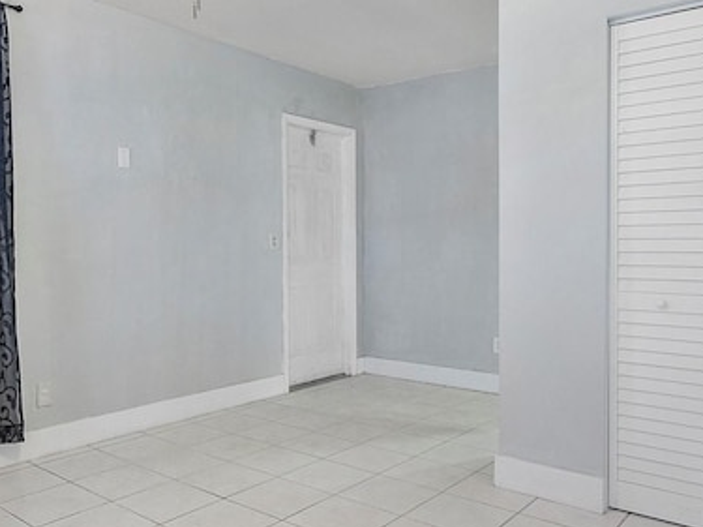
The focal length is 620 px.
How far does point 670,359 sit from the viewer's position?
2.67 metres

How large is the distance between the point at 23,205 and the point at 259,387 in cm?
214

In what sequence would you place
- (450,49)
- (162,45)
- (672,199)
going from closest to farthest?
(672,199) → (162,45) → (450,49)

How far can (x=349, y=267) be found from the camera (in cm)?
555

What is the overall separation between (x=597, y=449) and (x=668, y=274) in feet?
2.61

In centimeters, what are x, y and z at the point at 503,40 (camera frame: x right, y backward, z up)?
(70, -297, 104)

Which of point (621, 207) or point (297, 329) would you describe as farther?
point (297, 329)

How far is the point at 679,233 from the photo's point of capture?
265 centimetres

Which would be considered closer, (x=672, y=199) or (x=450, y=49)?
(x=672, y=199)

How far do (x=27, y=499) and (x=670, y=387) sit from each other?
110 inches

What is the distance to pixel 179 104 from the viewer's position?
3.93m

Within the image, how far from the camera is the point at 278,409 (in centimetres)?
427

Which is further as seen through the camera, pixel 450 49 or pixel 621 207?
pixel 450 49

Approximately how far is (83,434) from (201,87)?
2.33 meters

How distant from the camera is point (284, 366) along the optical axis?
15.5 ft

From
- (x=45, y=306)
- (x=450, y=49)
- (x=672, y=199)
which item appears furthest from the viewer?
(x=450, y=49)

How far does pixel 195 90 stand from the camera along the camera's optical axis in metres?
4.05

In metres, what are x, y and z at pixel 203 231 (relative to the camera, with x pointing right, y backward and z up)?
(-1.01, -4.09, 0.21)

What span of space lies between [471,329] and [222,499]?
2879mm

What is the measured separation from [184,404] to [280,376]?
0.92m

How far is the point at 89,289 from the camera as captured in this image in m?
3.41

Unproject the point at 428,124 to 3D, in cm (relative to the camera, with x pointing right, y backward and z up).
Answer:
(63, -528, 116)

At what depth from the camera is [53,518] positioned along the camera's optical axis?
8.03 ft
